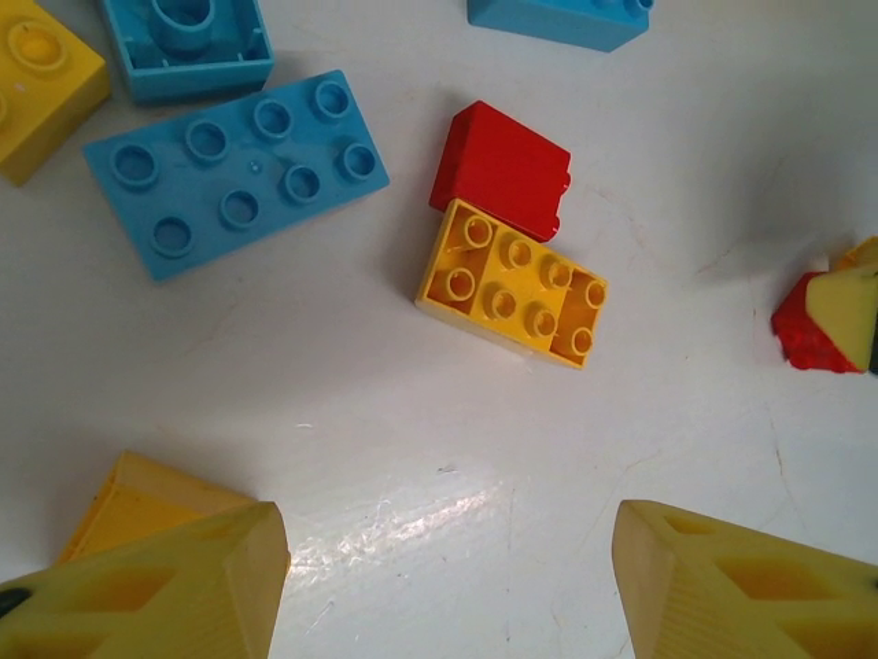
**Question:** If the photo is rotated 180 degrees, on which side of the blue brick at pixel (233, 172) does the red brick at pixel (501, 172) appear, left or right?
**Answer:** left

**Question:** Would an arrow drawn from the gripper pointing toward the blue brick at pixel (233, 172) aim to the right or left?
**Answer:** left

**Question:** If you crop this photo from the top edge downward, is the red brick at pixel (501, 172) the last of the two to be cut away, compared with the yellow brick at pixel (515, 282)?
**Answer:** no

